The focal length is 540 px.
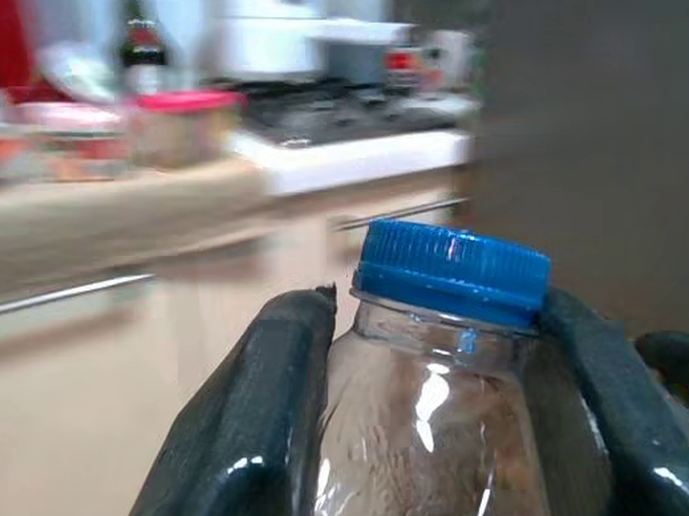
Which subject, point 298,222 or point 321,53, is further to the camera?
point 321,53

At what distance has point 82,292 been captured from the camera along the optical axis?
0.546 m

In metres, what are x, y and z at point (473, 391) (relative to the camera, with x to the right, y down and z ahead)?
(0.021, 0.022, 0.088)

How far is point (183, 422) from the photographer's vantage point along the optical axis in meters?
0.069

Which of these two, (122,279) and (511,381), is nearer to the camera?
(511,381)

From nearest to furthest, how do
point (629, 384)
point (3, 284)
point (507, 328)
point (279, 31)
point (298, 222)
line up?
1. point (629, 384)
2. point (507, 328)
3. point (3, 284)
4. point (298, 222)
5. point (279, 31)

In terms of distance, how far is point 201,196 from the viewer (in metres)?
0.580

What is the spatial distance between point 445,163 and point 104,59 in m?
0.520

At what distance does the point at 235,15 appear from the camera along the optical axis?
0.828 meters

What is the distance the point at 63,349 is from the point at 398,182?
0.451m

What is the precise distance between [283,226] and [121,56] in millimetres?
376

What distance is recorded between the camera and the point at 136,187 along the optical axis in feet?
1.770

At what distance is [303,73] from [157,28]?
0.229 meters

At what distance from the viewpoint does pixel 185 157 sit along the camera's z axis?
1.890ft

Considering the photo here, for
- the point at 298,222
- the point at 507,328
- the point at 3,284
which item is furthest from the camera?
the point at 298,222

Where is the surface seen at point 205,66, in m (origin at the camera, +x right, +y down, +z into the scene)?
(-0.219, -0.301, 0.861)

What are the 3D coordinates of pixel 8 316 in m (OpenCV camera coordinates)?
(-0.312, 0.054, 0.519)

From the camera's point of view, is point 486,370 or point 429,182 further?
point 429,182

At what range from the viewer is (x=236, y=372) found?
0.232ft

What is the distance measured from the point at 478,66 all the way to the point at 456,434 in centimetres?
72.2

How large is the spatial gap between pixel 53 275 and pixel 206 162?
0.188 m

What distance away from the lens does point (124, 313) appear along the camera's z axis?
585 millimetres

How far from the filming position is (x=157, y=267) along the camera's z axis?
0.579 metres
